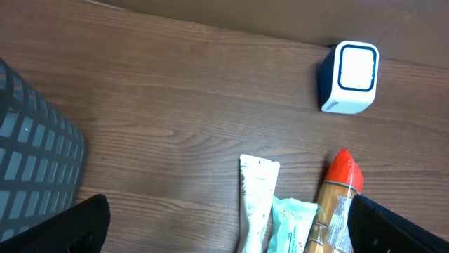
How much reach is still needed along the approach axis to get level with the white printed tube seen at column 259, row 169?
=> roughly 27.1 centimetres
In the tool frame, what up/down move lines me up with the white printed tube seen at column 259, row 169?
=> 18.2 centimetres down
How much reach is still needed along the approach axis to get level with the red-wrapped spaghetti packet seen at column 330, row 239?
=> roughly 17.4 centimetres
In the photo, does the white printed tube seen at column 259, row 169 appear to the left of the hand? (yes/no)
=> no
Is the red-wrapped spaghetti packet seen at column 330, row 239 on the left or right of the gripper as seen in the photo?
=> right
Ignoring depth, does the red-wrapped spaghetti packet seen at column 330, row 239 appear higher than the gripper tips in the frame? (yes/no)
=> no
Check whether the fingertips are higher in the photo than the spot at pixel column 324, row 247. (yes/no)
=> yes
